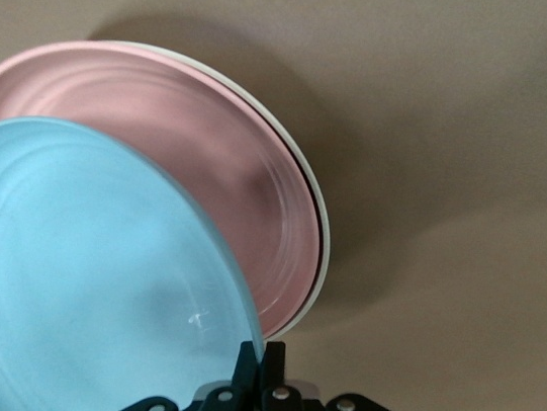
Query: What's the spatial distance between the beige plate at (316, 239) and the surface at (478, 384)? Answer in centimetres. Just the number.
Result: 17
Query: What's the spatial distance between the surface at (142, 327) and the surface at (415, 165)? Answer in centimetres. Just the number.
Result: 15
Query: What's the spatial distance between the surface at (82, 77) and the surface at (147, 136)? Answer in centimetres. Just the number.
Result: 4
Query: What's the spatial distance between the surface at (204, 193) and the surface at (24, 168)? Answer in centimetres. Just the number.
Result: 8
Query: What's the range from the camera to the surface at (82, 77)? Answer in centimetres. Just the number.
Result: 18
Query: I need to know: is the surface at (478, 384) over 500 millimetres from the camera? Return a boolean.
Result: False
